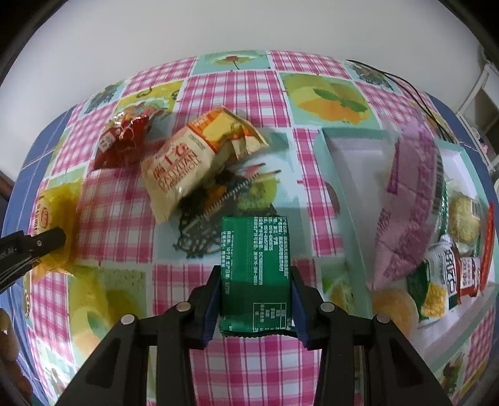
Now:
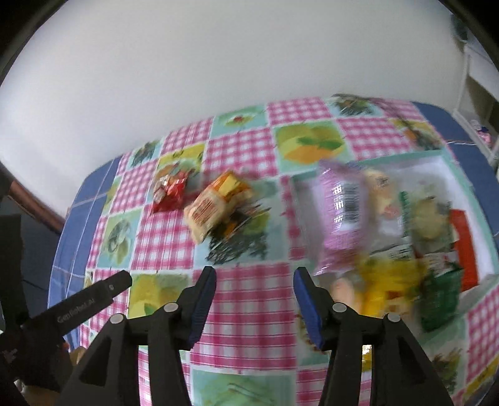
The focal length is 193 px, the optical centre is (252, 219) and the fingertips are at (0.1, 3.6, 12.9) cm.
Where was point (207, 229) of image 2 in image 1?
[179, 195]
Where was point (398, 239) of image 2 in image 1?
[439, 238]
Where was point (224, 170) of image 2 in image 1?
[208, 111]
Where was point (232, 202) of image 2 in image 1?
[225, 153]
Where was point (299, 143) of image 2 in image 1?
[316, 94]
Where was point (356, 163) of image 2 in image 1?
[389, 134]
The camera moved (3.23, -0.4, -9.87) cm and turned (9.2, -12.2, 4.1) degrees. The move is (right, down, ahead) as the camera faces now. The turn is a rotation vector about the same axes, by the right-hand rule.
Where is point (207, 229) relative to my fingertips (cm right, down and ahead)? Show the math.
In image 1: (179, 195)
Lens distortion: too large to triangulate
Estimated depth ≈ 23.5 cm
Right of the camera = (x − centre x) × depth / focal length = (207 − 252) × 23.5 / 193 = -5.5 cm
Down from the camera = (y − centre y) × depth / focal length = (229 − 219) × 23.5 / 193 = 1.2 cm
From the fingertips = (right, down, depth) − fingertips = (-5.5, 1.2, 23.5) − (0.1, 3.6, 12.9) = (-5.6, -2.4, 10.6) cm
Between the fingers? no
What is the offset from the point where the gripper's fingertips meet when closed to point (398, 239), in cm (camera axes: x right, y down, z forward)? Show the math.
In image 1: (439, 238)
Lens distortion: too large to triangulate
Estimated depth ≈ 18.0 cm
Right of the camera ≈ 17.4 cm
Down from the camera ≈ 2.4 cm
From the fingertips = (right, down, depth) − fingertips = (17.4, 2.4, 18.0) − (0.1, 3.6, 12.9) = (17.3, -1.2, 5.1) cm
Between the fingers? no
